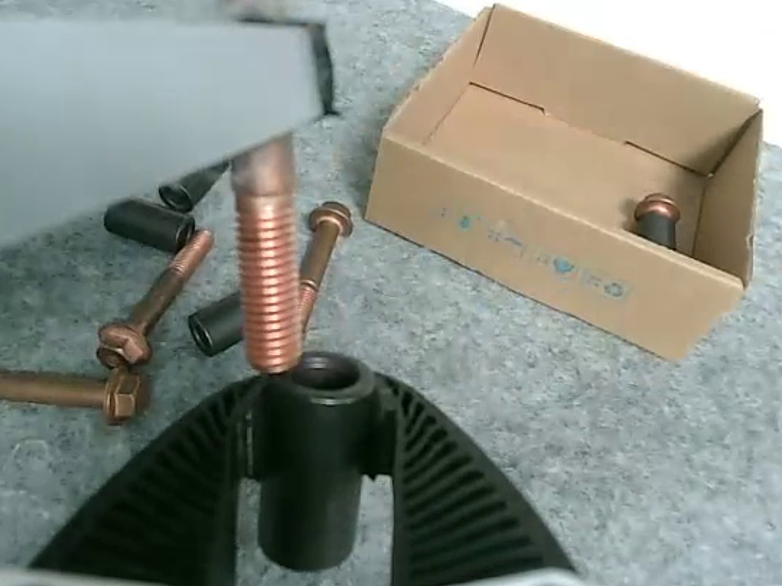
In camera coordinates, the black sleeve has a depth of 11 cm.
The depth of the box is 28 cm.
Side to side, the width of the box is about 16 cm.
